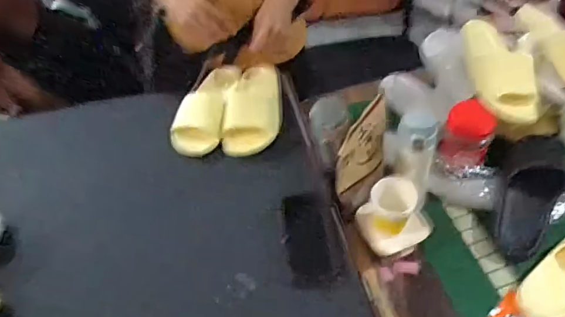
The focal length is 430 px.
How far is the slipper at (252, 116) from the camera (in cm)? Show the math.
Edge pixels: (255, 66), (249, 155)
Actual span across the view ≈ 18.6 cm
Apparent span = sqrt((255 - 249)^2 + (155 - 66)^2) = 89 px
Depth = focal length * actual span / apparent span = 430 * 18.6 / 89 = 89.9 cm
